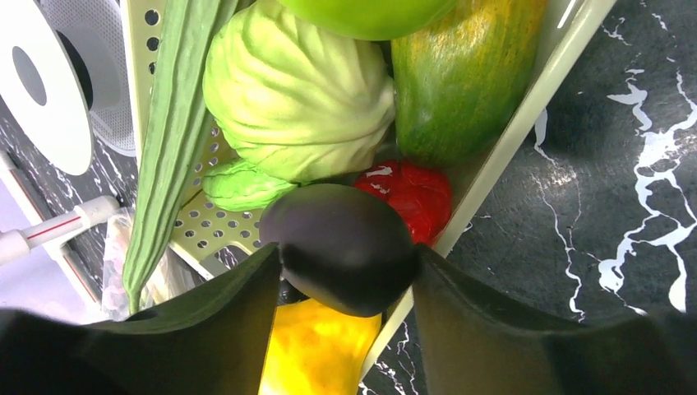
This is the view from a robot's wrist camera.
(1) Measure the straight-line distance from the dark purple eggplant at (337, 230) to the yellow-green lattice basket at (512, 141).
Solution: 64 mm
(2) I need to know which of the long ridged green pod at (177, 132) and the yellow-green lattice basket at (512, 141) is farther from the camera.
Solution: the long ridged green pod
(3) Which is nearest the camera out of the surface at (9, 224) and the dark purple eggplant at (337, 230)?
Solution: the dark purple eggplant at (337, 230)
